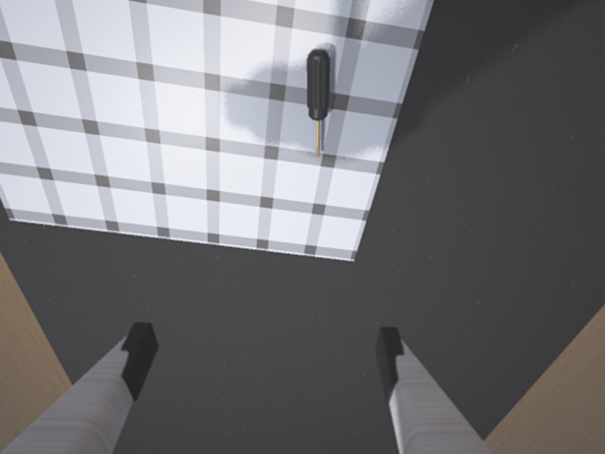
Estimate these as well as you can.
Give the depth of the screwdriver at (318, 89) relative to the camera. Give it in mm. Answer in JSON.
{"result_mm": 261}
Give the depth of the spot at pixel (88, 110) relative to the camera. Give it in mm. Answer in JSON.
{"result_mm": 289}
Give the depth of the spot at pixel (576, 387) relative to the camera. Give it in mm. Answer in JSON.
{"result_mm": 1664}
Give the depth of the spot at pixel (144, 187) relative to the camera. Give it in mm. Answer in JSON.
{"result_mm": 331}
Give the depth of the spot at pixel (360, 435) relative to the camera. Give it in mm. Answer in JSON.
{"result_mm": 626}
Give the depth of the spot at pixel (582, 151) relative to the camera. Give it in mm. Answer in JSON.
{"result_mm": 306}
